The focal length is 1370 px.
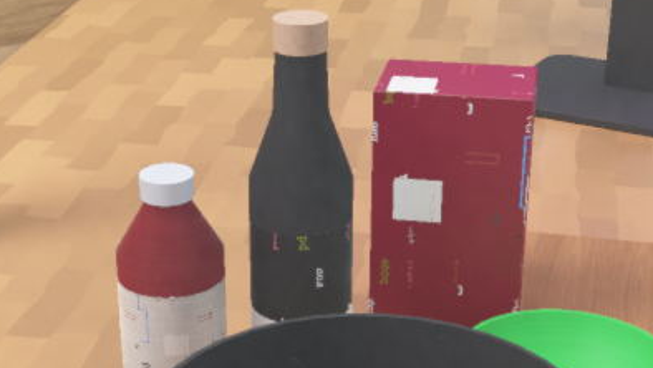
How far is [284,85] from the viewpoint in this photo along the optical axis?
74.6 centimetres

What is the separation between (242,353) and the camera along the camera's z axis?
66.0 centimetres

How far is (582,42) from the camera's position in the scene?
149.7cm

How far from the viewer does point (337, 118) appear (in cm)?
127.6

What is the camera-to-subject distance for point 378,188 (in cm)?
85.7

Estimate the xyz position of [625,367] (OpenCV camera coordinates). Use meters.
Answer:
(0.179, 0.110, 0.826)

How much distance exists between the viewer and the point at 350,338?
67.9cm

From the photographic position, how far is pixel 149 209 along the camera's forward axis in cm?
74.7

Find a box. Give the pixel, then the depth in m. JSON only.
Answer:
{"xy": [449, 189], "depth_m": 0.849}

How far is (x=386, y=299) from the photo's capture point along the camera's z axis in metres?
0.89
